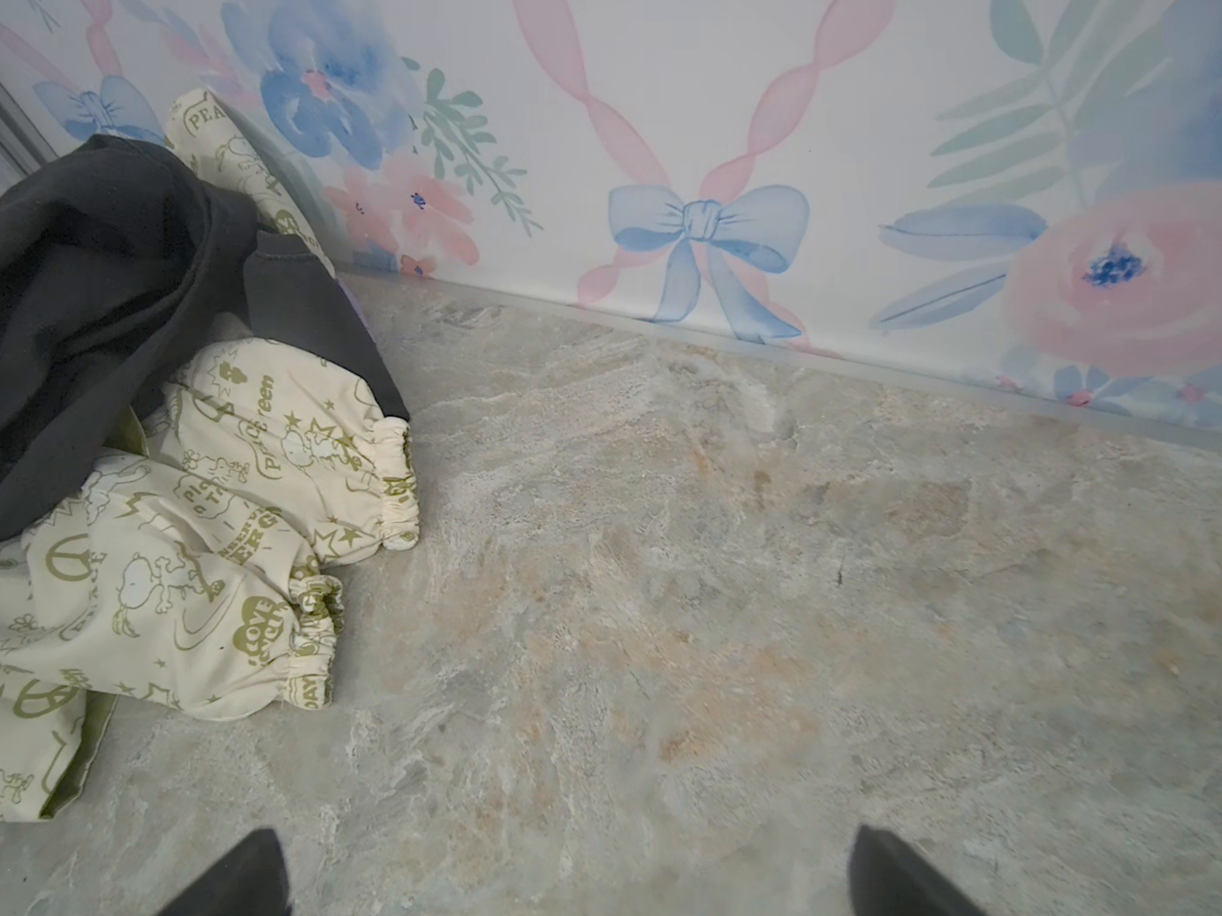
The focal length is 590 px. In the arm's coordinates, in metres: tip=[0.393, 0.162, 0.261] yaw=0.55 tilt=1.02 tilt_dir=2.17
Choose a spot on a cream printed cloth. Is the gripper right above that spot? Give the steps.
Cream printed cloth: at (164, 594)
Going straight down, the gripper lands at: (605, 897)
Offset right in the picture ≈ -0.248 m
Offset up in the picture ≈ 0.145 m
Picture right, in the arm's axes = (cos(yaw), sin(yaw)) = (cos(0.55), sin(0.55)) = (0.853, 0.523)
Picture up, in the arm's axes = (-sin(yaw), cos(yaw)) = (-0.523, 0.853)
Move = offset right × picture right + offset up × picture up = -0.248 × (0.853, 0.523) + 0.145 × (-0.523, 0.853) = (-0.287, -0.006) m
Goal = tip + move = (0.393, 0.162) + (-0.287, -0.006) = (0.106, 0.156) m
Length of the move = √((-0.287)² + (-0.006)²) = 0.287 m
Lined up (within 0.02 m)? 0.287 ≥ 0.02, so no
